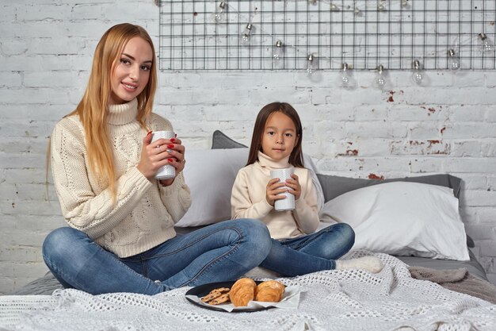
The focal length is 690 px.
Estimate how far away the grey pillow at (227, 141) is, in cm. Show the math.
Edges: (211, 147), (247, 146)
Real span: about 15.2 cm
Span in pixels = sqrt((247 - 211)^2 + (147 - 146)^2) = 36 px
Depth = focal length * real span / span in pixels = 690 * 15.2 / 36 = 291.3 cm
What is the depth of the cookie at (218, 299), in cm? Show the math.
Edges: (207, 301), (229, 299)
Real span: about 4.9 cm
Span in pixels = sqrt((229 - 207)^2 + (301 - 299)^2) = 22 px
Depth = focal length * real span / span in pixels = 690 * 4.9 / 22 = 153.7 cm
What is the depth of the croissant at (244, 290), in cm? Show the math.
Edges: (243, 277), (243, 307)
Real span: about 6.6 cm
Span in pixels = 307 - 277 = 30 px
Depth = focal length * real span / span in pixels = 690 * 6.6 / 30 = 151.8 cm
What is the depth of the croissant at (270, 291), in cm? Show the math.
Edges: (255, 291), (285, 291)
Real span: about 6.7 cm
Span in pixels = 285 - 255 = 30 px
Depth = focal length * real span / span in pixels = 690 * 6.7 / 30 = 154.1 cm
